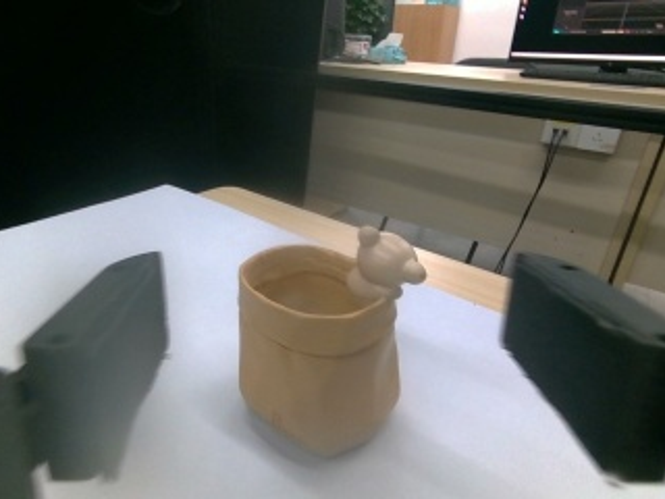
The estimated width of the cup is 7.4 centimeters.
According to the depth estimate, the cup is 19.0 centimeters from the camera.
